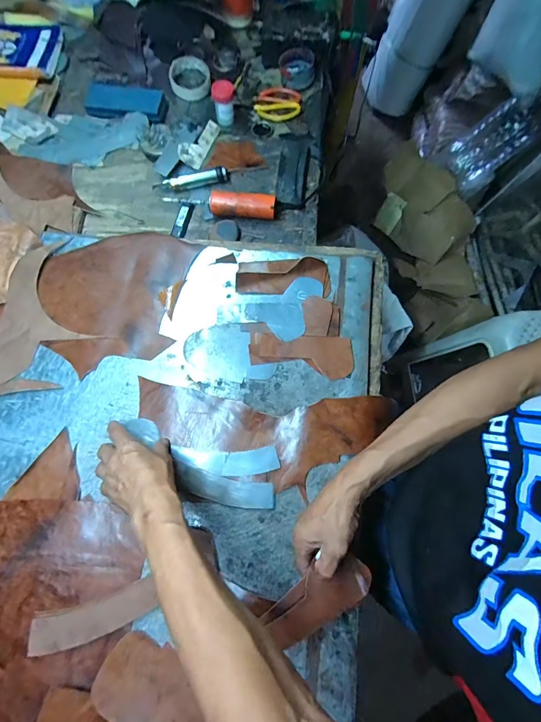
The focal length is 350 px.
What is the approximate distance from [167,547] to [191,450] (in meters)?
0.179

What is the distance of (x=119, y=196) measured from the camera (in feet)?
2.176

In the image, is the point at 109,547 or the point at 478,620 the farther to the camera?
the point at 109,547

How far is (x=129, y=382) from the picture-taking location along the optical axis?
53.8 centimetres

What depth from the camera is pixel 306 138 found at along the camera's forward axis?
700mm

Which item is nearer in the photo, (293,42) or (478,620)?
(478,620)

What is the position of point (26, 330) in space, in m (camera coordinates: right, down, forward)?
(-0.388, -0.048, 0.560)

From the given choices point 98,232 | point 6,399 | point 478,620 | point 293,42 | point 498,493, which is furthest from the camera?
point 293,42

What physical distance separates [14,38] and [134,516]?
1036mm

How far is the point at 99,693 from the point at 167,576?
25.5cm

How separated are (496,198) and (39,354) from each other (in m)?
1.734

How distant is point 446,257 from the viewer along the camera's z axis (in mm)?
1524

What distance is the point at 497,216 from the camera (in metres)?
1.480

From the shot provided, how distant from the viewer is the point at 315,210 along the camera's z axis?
0.662 meters

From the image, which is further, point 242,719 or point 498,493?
point 498,493

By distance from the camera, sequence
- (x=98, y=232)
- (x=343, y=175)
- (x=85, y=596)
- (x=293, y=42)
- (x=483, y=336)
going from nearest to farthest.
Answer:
1. (x=85, y=596)
2. (x=98, y=232)
3. (x=293, y=42)
4. (x=483, y=336)
5. (x=343, y=175)

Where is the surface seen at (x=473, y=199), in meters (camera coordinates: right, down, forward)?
(0.865, -0.686, 1.461)

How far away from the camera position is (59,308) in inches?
22.43

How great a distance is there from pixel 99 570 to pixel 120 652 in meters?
0.096

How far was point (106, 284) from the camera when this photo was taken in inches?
22.94

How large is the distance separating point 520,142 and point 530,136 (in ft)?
0.108

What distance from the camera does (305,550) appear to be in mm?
417

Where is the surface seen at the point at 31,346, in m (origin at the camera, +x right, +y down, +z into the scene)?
(-0.375, -0.022, 0.554)
